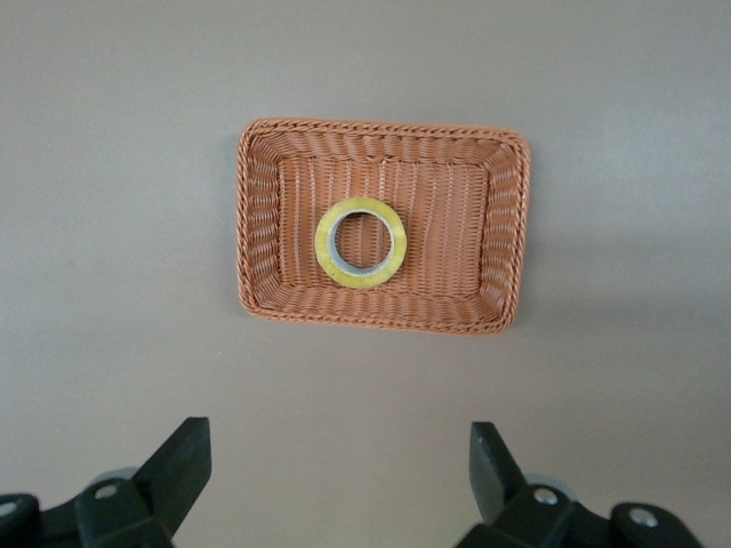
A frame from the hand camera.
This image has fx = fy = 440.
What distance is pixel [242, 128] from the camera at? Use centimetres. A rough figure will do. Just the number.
58
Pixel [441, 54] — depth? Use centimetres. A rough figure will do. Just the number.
55
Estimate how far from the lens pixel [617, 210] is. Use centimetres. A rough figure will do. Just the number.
56
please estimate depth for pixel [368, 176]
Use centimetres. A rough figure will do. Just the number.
58
